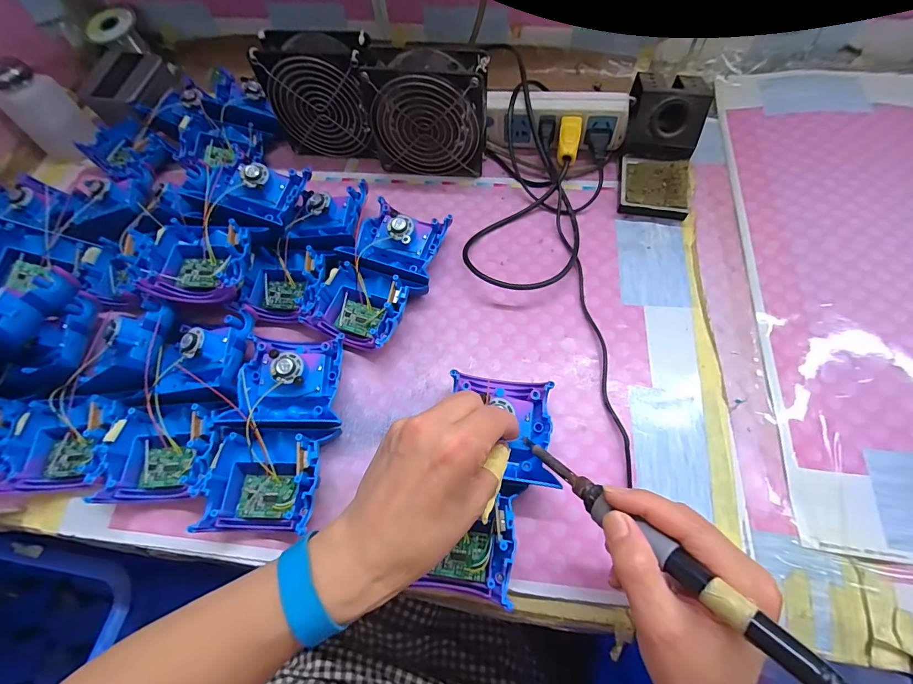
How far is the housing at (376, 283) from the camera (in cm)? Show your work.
Edges: (395, 209), (346, 347)
True size ≈ 14.2 cm
Size in the image = √((395 - 346)² + (347 - 209)²) = 146 px
Focal length ≈ 410 px
Distance from the camera = focal length · true size / size in the image = 410 · 14.2 / 146 = 39.9 cm
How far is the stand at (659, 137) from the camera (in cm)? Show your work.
Edges: (678, 75), (653, 217)
True size ≈ 15.3 cm
Size in the image = √((678 - 653)² + (217 - 75)²) = 144 px
Distance from the camera = focal length · true size / size in the image = 410 · 15.3 / 144 = 43.6 cm
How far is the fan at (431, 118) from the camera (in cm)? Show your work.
Edges: (424, 42), (424, 174)
True size ≈ 14.2 cm
Size in the image = 174 - 42 = 132 px
Distance from the camera = focal length · true size / size in the image = 410 · 14.2 / 132 = 44.1 cm
